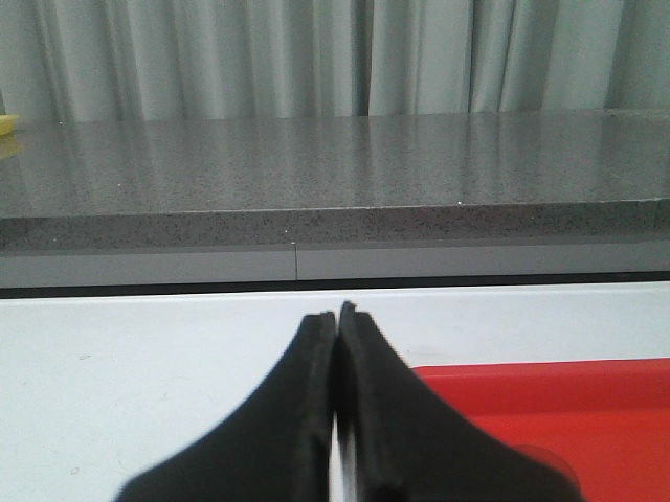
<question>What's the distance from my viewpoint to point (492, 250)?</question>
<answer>22.4 in</answer>
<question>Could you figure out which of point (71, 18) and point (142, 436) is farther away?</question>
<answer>Point (71, 18)</answer>
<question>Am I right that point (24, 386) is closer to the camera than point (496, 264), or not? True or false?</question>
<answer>True</answer>
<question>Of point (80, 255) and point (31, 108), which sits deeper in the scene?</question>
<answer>Point (31, 108)</answer>
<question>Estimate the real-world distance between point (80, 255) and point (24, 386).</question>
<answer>6.6 in</answer>
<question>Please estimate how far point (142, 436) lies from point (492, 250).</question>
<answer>15.3 in</answer>
